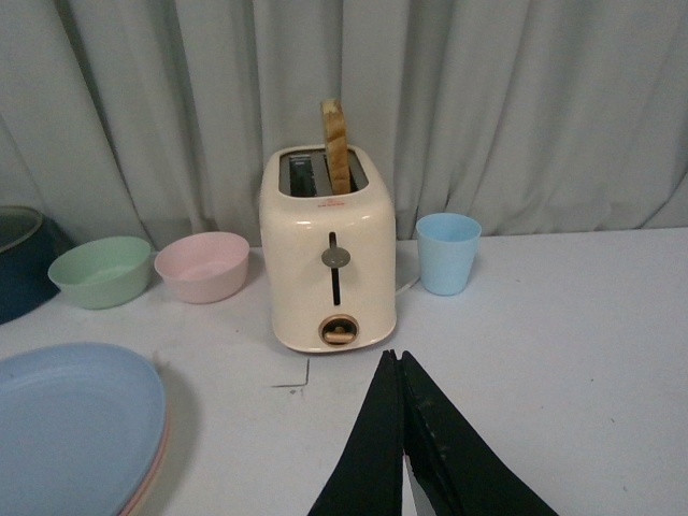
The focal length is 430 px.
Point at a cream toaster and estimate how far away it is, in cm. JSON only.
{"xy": [328, 244], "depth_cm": 38.2}
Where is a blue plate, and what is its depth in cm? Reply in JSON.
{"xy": [82, 405], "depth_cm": 39.0}
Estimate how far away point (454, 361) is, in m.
0.442
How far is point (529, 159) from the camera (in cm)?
57.3
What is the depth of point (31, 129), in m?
0.502
